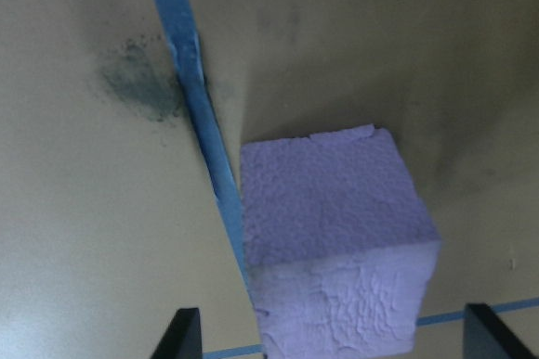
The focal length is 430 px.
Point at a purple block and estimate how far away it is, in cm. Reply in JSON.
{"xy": [341, 239], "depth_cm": 12.4}
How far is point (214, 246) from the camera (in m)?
0.198
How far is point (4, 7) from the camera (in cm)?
12.5
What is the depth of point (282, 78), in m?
0.149
